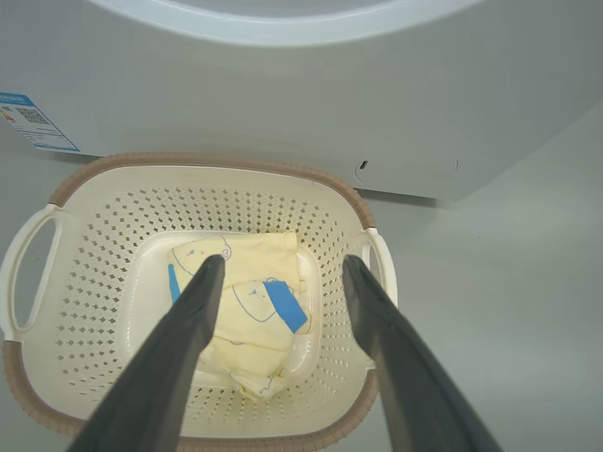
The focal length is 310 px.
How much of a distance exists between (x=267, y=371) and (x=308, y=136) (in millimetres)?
250

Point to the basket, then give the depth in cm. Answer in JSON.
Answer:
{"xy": [88, 275], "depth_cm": 30.4}

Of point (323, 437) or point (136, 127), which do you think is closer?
point (323, 437)

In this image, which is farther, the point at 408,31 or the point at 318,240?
the point at 318,240

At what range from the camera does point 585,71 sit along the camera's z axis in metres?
0.226

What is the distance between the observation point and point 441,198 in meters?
0.443

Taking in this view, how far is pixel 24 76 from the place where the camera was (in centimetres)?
26.2

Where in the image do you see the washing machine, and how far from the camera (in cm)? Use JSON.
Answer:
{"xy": [284, 94], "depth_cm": 26.9}

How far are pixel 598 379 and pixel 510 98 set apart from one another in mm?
424

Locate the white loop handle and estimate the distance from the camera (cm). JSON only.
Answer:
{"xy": [380, 245], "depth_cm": 26.4}

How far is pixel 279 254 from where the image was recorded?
14.97 inches

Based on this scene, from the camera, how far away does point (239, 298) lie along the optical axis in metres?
0.339

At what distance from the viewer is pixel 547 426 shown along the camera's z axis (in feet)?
1.287

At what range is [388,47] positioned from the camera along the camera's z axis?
220 mm

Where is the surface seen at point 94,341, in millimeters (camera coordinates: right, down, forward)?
(-217, 122, 306)

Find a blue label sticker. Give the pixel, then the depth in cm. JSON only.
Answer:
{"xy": [25, 120], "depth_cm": 32.6}

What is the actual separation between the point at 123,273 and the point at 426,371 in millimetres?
379

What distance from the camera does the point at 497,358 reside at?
41.1 cm

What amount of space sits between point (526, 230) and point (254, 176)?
1.434ft

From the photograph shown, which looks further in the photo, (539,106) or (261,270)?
(261,270)

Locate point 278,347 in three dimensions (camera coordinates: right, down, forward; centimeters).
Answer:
(-2.4, 13.0, 32.8)
